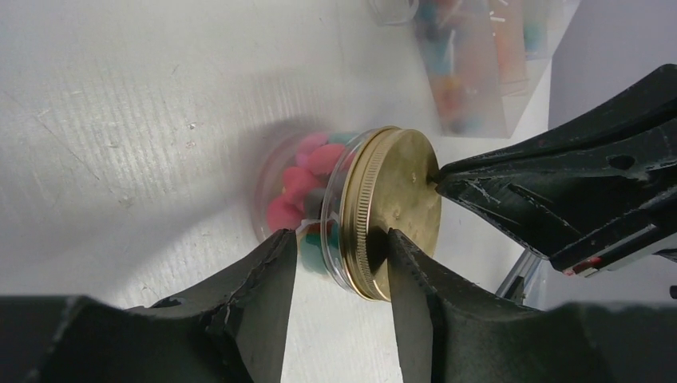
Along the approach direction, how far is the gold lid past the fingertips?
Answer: roughly 15 mm
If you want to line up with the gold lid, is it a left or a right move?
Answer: right
